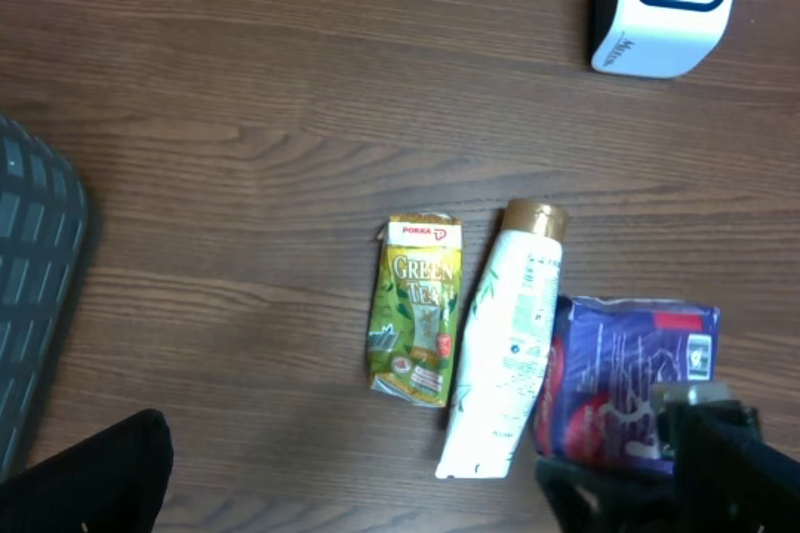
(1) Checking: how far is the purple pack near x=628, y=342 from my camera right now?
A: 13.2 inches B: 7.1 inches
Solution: A: 13.2 inches
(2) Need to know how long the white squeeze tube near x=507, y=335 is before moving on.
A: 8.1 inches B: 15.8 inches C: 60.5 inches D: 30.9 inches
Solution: A: 8.1 inches
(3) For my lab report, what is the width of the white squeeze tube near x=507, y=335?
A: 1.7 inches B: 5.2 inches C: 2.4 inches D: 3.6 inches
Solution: C: 2.4 inches
